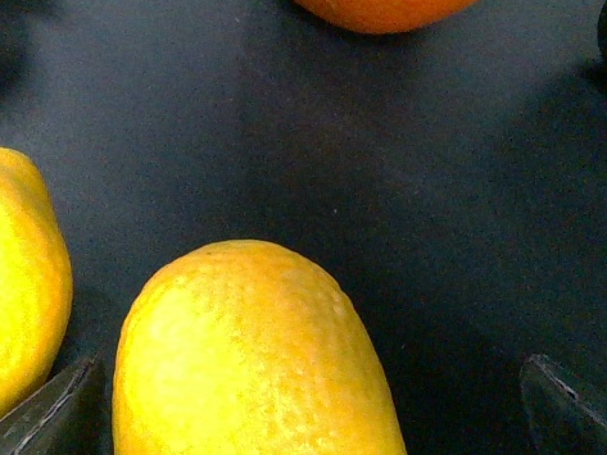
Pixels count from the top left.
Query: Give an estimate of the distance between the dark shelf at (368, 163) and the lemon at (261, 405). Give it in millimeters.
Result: 104 mm.
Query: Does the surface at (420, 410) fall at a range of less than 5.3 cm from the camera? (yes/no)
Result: No.
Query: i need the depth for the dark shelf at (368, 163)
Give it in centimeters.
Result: 16.4 cm.
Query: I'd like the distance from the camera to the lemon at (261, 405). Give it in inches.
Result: 2.9 in.
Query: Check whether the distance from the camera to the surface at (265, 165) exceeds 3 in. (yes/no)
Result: Yes.
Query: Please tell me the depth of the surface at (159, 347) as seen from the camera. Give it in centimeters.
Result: 8.0 cm.
